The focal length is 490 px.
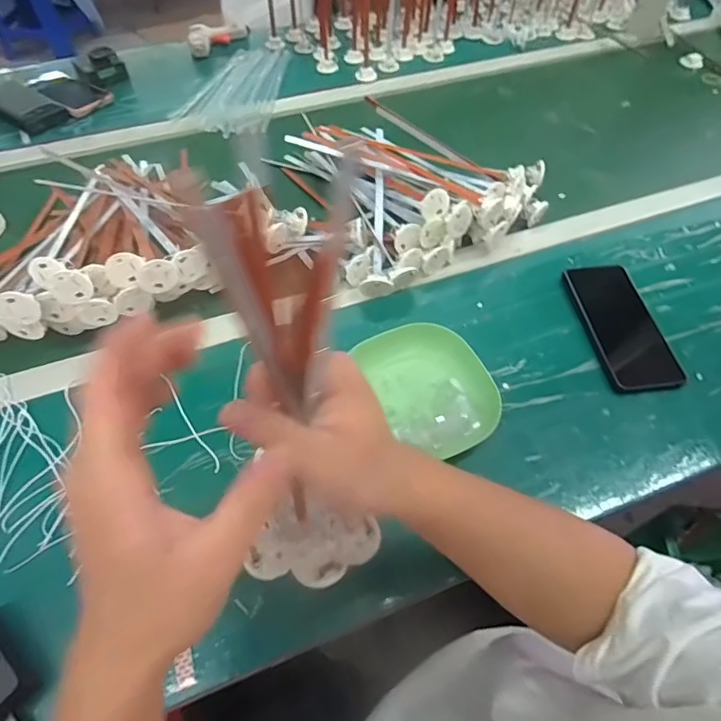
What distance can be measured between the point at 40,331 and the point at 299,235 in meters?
0.311

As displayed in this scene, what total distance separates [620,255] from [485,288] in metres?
0.186

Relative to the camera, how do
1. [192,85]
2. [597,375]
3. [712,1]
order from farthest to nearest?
[712,1]
[192,85]
[597,375]

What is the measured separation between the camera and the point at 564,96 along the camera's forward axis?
0.850 meters

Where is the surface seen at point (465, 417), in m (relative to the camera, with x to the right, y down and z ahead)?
(0.104, 0.055, 0.494)

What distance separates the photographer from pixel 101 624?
0.659ft

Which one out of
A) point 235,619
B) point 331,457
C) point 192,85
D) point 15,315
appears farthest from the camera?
point 192,85

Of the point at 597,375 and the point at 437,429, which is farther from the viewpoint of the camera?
the point at 597,375

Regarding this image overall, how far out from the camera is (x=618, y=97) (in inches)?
34.26

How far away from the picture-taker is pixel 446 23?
96.8 cm

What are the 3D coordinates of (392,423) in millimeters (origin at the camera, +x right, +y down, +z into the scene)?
(31, 60, 488)

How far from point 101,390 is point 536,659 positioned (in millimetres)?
426

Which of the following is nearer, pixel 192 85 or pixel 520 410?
pixel 520 410

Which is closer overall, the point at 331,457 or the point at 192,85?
the point at 331,457

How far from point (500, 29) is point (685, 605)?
1.112 meters

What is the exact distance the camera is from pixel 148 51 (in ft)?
3.131

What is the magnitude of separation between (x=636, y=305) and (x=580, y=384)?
0.123 meters

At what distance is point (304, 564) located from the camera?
1.111 feet

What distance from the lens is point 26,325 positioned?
1.611 ft

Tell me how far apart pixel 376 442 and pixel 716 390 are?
0.454 metres

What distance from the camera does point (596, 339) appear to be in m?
0.547

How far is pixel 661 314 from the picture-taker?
0.581 metres

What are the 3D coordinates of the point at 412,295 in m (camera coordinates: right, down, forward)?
(0.063, -0.080, 0.594)
